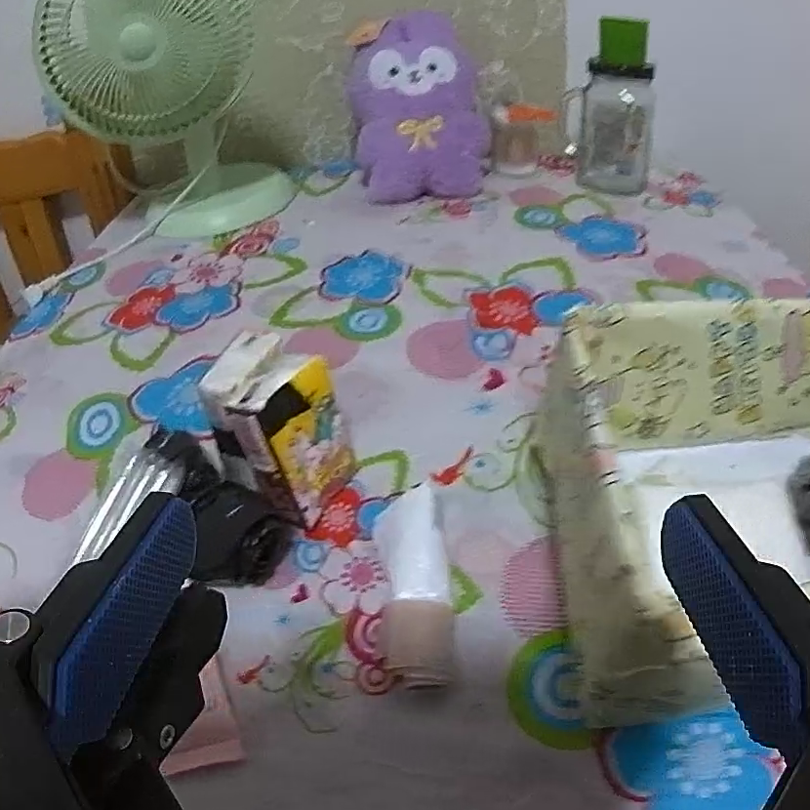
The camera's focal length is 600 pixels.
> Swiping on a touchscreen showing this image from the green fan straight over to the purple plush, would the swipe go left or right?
right
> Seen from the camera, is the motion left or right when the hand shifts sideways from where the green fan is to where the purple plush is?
right
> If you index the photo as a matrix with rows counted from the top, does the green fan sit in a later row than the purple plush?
no
